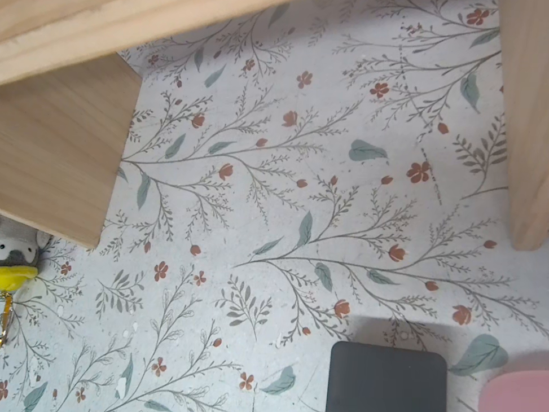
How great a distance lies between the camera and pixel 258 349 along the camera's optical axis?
11.03 inches

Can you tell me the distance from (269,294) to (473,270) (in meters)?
0.146

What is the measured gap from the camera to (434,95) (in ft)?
0.993

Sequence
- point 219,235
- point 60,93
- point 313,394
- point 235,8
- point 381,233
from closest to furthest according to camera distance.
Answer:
point 235,8, point 313,394, point 381,233, point 219,235, point 60,93

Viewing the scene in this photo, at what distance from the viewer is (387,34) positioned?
0.346 meters

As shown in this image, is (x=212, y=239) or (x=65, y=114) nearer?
(x=212, y=239)

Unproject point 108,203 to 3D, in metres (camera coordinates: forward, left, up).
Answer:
(0.413, 0.179, 0.001)

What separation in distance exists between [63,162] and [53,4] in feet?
0.900

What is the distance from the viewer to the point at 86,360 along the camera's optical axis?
0.345 m

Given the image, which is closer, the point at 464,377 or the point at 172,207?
the point at 464,377

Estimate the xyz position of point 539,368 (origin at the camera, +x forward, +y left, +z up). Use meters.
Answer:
(0.207, -0.152, -0.087)

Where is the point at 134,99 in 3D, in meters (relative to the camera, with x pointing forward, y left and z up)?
(0.458, 0.163, 0.114)

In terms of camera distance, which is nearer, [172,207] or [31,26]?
[31,26]

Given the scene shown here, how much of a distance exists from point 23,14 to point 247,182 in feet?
0.731

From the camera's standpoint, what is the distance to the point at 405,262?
0.261 m

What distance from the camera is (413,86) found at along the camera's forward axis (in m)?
0.314

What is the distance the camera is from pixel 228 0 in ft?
0.343

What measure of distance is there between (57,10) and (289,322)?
8.70 inches

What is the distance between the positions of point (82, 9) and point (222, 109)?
27.9 cm

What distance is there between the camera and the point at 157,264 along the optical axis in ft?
1.159

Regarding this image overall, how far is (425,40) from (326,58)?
0.086 metres

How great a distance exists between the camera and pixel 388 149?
0.301 metres

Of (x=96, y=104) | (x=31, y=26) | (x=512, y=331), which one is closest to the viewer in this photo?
(x=31, y=26)
